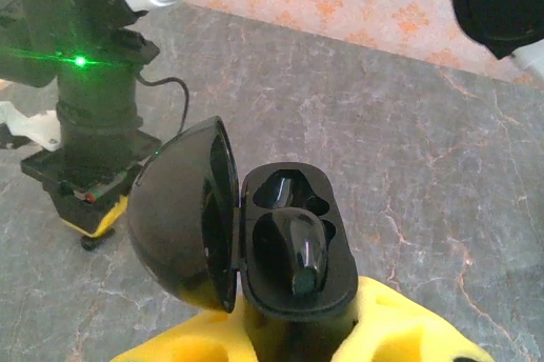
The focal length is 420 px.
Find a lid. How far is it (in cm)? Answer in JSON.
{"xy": [184, 197], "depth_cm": 6.4}
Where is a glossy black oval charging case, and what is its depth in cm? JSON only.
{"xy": [196, 234], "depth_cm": 5.9}
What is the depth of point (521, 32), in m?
0.21
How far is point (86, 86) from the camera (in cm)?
29.6
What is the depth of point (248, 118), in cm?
53.7
